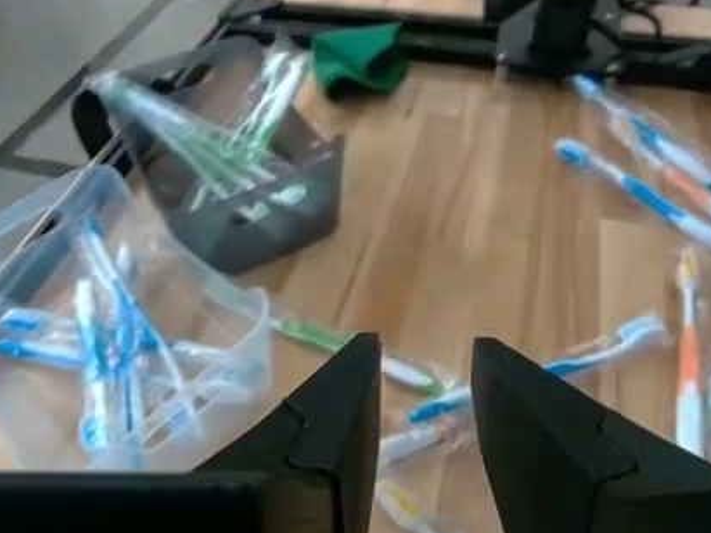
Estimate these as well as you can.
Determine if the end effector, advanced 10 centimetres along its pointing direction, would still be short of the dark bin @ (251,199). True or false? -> True
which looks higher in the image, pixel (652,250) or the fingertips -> Pixel (652,250)
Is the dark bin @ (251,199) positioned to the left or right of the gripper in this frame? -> Left
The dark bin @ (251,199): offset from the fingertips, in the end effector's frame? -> 9.4 centimetres to the left, 2.7 centimetres down, 27.4 centimetres forward
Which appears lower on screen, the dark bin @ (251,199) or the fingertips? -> The fingertips
